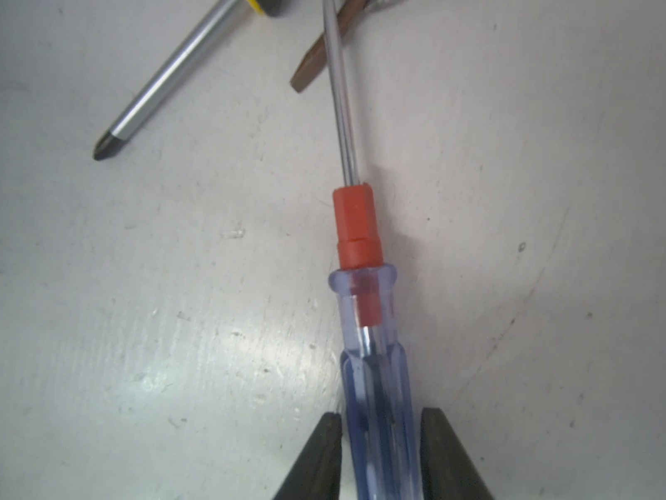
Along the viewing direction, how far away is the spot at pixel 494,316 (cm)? About 8.5cm from the camera.
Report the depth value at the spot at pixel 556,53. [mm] Roughly 78mm.
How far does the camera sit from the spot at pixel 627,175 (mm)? It's about 75mm away.
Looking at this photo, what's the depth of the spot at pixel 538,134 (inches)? Estimated at 3.1in.
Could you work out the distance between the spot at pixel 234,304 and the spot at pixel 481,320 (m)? Straight line: 0.086m.
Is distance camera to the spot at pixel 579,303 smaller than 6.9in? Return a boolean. True
